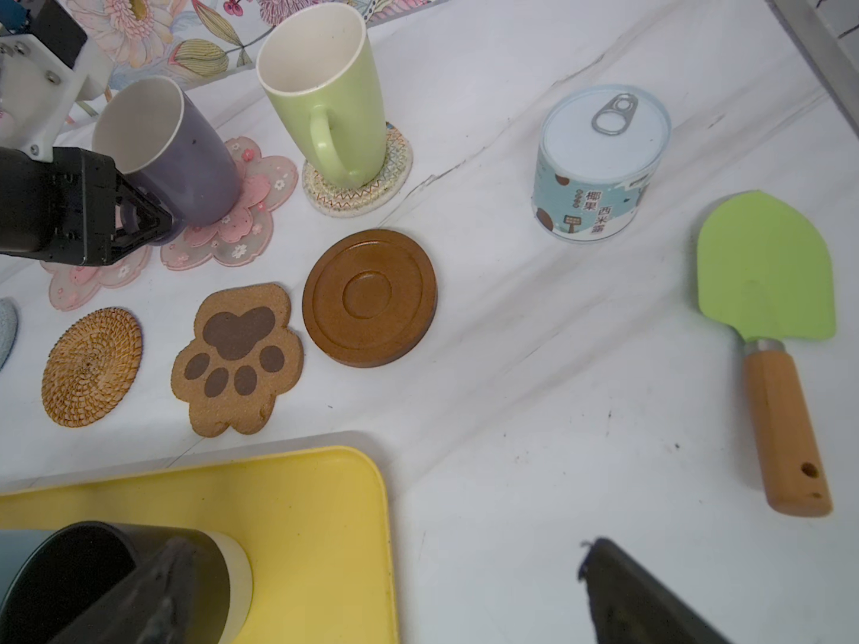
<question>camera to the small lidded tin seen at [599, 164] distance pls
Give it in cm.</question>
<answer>24.3</answer>
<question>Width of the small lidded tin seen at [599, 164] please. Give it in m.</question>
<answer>0.072</answer>
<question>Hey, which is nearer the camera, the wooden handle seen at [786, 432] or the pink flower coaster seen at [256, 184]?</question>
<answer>wooden handle</answer>
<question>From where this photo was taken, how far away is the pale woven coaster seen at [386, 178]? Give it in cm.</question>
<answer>35.0</answer>
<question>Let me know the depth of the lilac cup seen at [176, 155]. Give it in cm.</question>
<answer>31.4</answer>
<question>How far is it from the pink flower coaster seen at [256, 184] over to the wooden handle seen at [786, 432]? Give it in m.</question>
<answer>0.426</answer>
